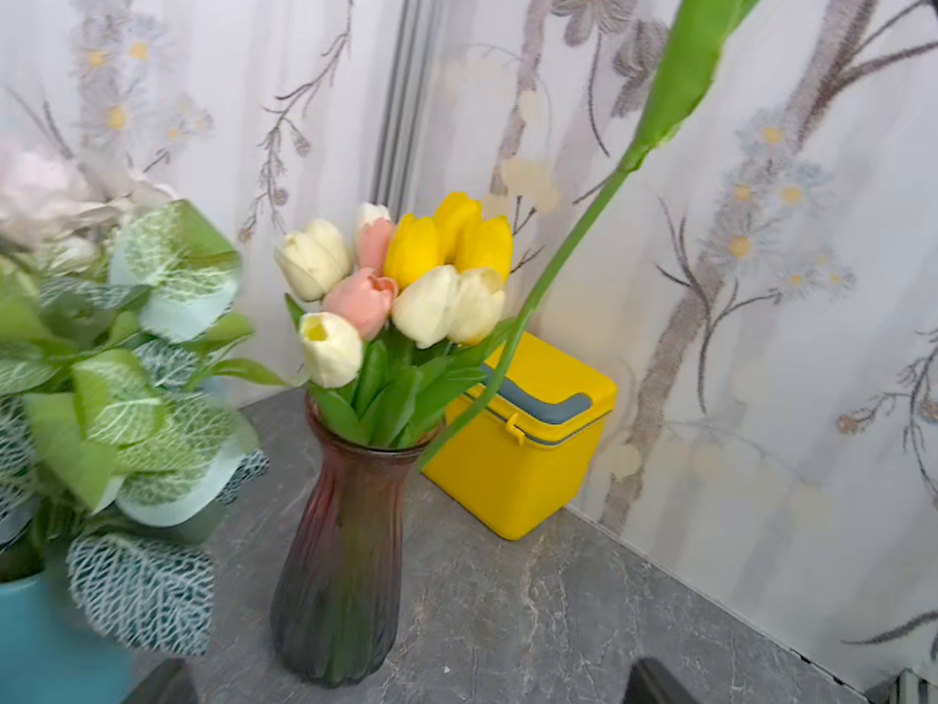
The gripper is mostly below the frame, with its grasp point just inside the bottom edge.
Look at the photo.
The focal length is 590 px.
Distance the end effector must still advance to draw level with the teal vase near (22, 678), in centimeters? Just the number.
10.2

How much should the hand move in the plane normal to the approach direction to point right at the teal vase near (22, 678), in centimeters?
left by 16.0 / down by 13.8

